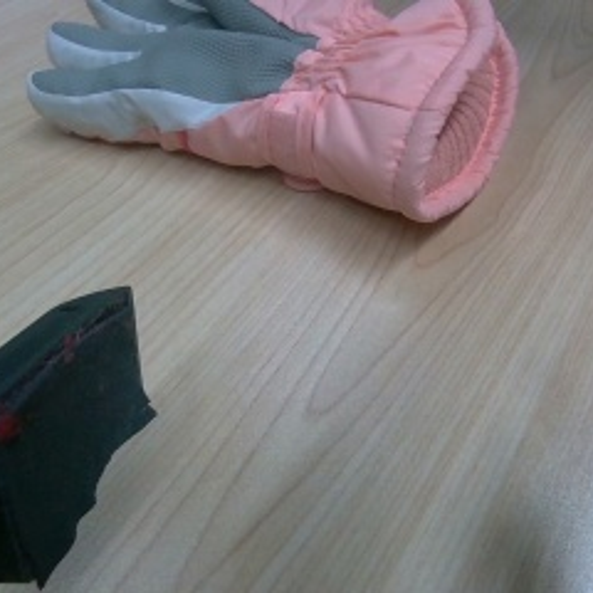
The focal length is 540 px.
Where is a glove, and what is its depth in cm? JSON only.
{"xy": [347, 95], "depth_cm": 16.5}
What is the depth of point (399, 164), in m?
0.15
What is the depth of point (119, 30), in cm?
22.8
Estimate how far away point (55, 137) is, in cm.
23.1
